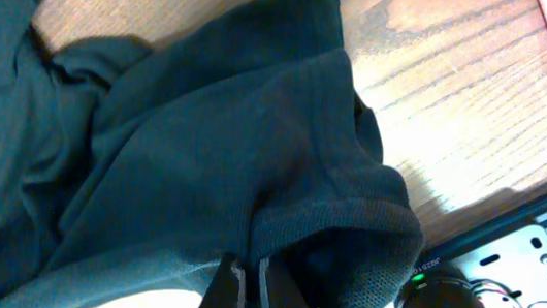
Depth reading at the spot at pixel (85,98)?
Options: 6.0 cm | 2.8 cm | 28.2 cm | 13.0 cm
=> 28.2 cm
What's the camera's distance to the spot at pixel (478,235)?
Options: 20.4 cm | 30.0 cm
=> 30.0 cm
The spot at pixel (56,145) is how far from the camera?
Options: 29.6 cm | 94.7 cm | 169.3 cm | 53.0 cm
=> 29.6 cm
